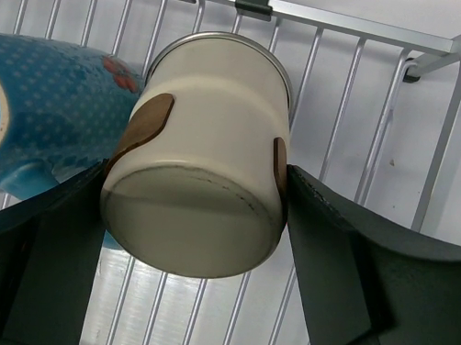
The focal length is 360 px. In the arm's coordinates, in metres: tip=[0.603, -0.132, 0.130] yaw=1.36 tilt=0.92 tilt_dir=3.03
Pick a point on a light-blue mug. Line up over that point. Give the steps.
Light-blue mug: pixel (30, 117)
Where the gripper would land: (198, 171)
Gap right in the image ≈ -0.058 m
Gap up in the image ≈ 0.020 m
Image right, in the arm's axes = (cos(yaw), sin(yaw)) = (cos(1.36), sin(1.36)) = (0.209, 0.978)
Image up, in the arm's axes = (-sin(yaw), cos(yaw)) = (-0.978, 0.209)
Move = gap right * image right + gap up * image up = -0.058 * (0.209, 0.978) + 0.020 * (-0.978, 0.209) = (-0.032, -0.053) m
Goal = tip + move = (0.603, -0.132) + (-0.032, -0.053) = (0.571, -0.185) m
Distance to move = sqrt((-0.032)^2 + (-0.053)^2) = 0.062 m
Lined up before the move (within 0.02 m)? 0.062 >= 0.02, so no
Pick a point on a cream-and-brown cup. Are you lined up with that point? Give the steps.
Cream-and-brown cup: pixel (214, 136)
Where the gripper would land: (198, 171)
Gap right in the image ≈ 0.011 m
Gap up in the image ≈ 0.015 m
Image right, in the arm's axes = (cos(yaw), sin(yaw)) = (cos(1.36), sin(1.36)) = (0.209, 0.978)
Image up, in the arm's axes = (-sin(yaw), cos(yaw)) = (-0.978, 0.209)
Move = gap right * image right + gap up * image up = 0.011 * (0.209, 0.978) + 0.015 * (-0.978, 0.209) = (-0.012, 0.014) m
Goal = tip + move = (0.603, -0.132) + (-0.012, 0.014) = (0.591, -0.118) m
Distance to move = sqrt((-0.012)^2 + 0.014^2) = 0.018 m
Lined up (within 0.02 m)? 0.018 < 0.02, so yes
